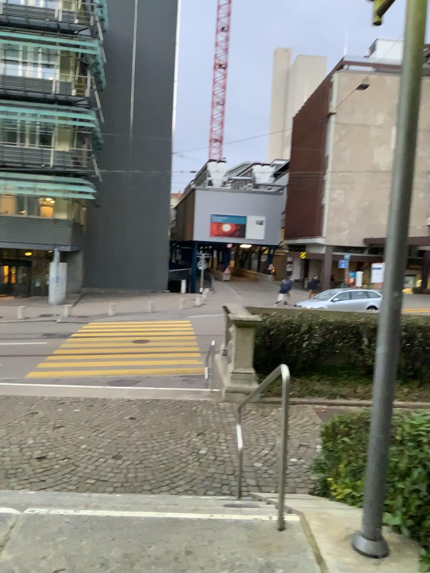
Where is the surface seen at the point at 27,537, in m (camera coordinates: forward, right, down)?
(2.61, -1.02, 1.41)

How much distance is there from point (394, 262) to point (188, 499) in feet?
6.74

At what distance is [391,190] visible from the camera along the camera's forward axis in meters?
2.55

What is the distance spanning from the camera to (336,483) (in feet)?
12.6

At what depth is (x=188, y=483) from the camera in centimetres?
450

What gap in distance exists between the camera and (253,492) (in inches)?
182

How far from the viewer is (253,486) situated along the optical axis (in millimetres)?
4723

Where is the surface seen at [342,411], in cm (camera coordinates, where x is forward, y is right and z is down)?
(451, 122, 125)

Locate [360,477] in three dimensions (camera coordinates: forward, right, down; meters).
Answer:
(3.79, 1.16, 1.56)

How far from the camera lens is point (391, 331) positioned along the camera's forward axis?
2588mm

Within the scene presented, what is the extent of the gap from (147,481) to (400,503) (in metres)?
2.27

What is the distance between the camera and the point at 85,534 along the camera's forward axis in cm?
266

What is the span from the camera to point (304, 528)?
113 inches

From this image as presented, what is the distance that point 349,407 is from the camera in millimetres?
4496
